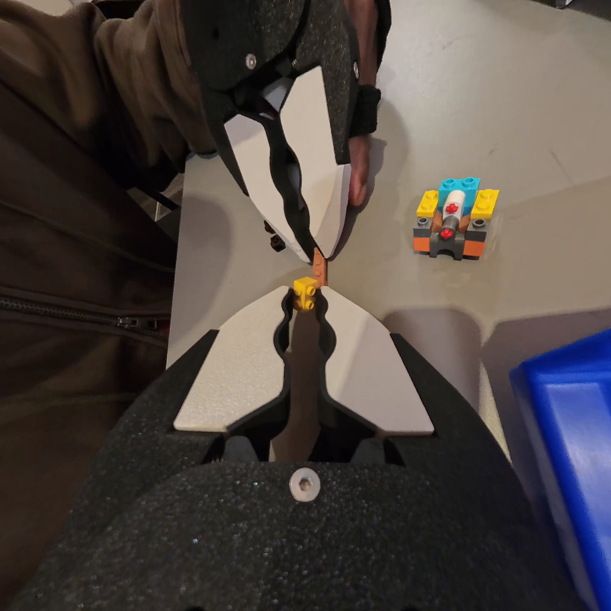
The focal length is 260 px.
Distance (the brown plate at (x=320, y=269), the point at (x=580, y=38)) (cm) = 18.5
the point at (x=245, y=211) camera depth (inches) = 9.2
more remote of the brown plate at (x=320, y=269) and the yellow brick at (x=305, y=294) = brown plate
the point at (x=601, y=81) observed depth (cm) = 12.7
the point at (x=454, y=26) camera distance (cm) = 17.8
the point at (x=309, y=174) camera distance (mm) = 139
